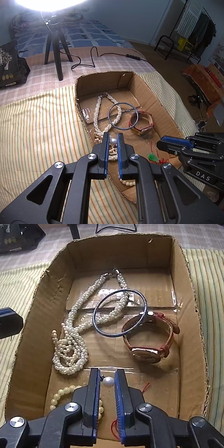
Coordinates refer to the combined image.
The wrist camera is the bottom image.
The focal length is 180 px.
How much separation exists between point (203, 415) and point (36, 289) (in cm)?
22.1

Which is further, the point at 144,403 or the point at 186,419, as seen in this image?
the point at 186,419

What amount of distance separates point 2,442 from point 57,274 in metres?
0.23

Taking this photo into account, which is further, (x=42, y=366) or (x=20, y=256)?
(x=20, y=256)

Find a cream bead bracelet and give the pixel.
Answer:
(60, 392)

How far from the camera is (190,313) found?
16.7cm

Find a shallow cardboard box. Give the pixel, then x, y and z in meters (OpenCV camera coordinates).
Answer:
[179, 276], at (0.086, -0.074, 0.201)

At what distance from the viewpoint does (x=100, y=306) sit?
23.8 cm

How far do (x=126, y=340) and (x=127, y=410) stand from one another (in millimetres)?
119

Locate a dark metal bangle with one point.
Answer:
[120, 314]

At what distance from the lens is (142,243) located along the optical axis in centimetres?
22.2

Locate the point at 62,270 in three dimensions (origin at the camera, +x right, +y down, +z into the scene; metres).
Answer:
(-0.074, -0.097, 0.242)

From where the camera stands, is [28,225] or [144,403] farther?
[28,225]

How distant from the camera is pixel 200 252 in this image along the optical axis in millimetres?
260

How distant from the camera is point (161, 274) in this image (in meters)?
0.25

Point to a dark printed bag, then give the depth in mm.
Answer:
(2, 228), 331 mm

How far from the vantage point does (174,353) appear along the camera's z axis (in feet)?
0.64

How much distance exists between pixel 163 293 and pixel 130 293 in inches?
1.80

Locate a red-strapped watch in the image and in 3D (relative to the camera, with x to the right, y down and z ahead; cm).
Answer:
(148, 341), at (4.4, 0.7, 20.8)

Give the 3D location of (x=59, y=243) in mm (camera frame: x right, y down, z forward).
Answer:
(-123, -218, 362)

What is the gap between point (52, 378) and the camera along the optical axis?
0.21 m

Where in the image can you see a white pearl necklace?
(70, 334)

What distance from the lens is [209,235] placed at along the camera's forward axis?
0.934 ft
